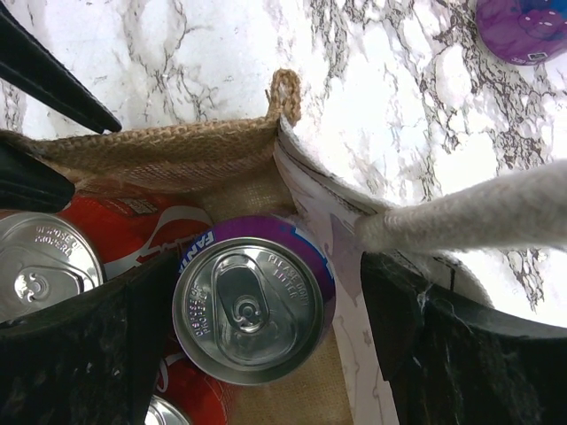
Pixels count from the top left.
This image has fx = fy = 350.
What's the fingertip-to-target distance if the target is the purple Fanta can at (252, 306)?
~30mm
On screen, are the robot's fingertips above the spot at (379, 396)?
yes
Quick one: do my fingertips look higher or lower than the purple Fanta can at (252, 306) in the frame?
higher
